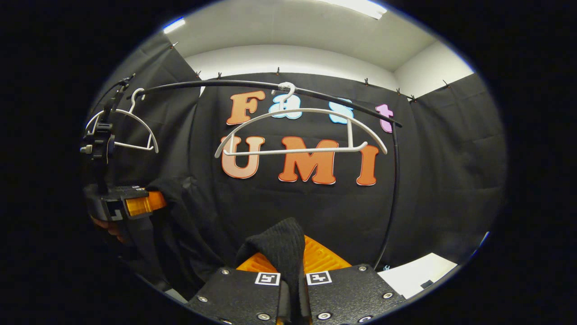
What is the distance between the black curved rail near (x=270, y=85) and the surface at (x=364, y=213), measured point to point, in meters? 1.055 m
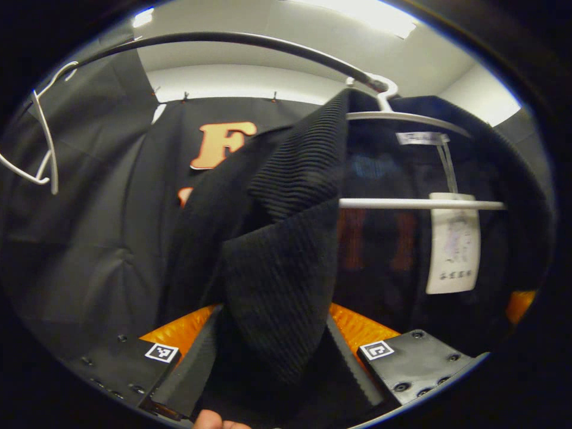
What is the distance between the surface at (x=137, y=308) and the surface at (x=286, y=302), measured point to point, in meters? 0.930 m
